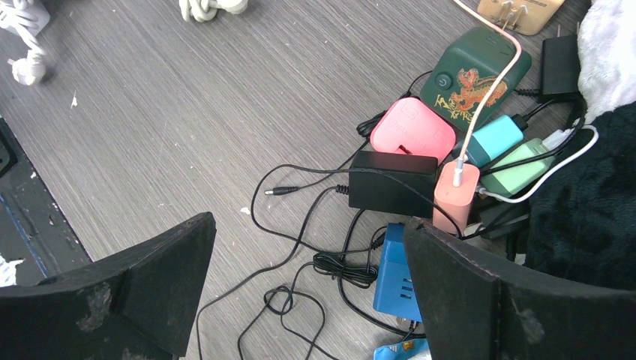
fingertip-to-black adapter at pixel x=378, y=194 lateral offset (centimetres; use signs: + is left):
-5.8
the blue power strip at pixel x=394, y=301 lateral offset from jaws (centimetres; count left as positive):
-6.4
gripper approach distance the blue power strip at pixel x=394, y=301 (centimetres):
0.7
gripper advance to level with the black adapter at pixel x=378, y=194 (centimetres):
8.8
